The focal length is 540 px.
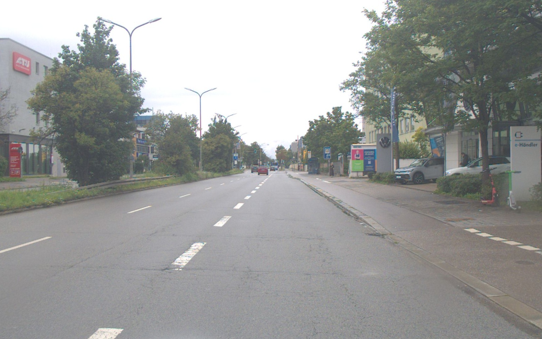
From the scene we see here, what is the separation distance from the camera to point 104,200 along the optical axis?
23236 millimetres

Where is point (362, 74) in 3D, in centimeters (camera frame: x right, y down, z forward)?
(695, -695, 4136)

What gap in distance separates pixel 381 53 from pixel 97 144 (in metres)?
14.2

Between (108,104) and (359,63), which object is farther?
(359,63)

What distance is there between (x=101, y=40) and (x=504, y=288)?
24.6 m

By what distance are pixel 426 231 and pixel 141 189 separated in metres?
21.6

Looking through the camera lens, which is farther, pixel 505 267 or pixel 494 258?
pixel 494 258

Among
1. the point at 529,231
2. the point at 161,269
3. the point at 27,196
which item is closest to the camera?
the point at 161,269

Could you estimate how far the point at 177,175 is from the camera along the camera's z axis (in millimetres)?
46159

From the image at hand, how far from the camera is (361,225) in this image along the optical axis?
15231 millimetres

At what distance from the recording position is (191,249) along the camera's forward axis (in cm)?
991

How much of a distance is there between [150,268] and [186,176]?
4046 cm

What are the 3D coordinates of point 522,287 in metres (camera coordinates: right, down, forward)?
(3.18, 1.42, 6.90)

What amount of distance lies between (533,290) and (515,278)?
715 millimetres

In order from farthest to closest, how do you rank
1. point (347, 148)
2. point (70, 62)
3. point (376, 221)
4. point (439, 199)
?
point (347, 148)
point (70, 62)
point (439, 199)
point (376, 221)

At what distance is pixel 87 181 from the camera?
2497cm

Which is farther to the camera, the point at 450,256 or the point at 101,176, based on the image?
the point at 101,176

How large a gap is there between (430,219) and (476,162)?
1374 centimetres

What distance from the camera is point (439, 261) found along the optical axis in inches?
359

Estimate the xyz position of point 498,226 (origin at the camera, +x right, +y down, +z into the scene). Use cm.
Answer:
(557, 133, 1334)

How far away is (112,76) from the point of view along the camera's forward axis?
79.5 ft

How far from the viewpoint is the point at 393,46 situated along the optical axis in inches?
900

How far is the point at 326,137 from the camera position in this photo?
224 feet
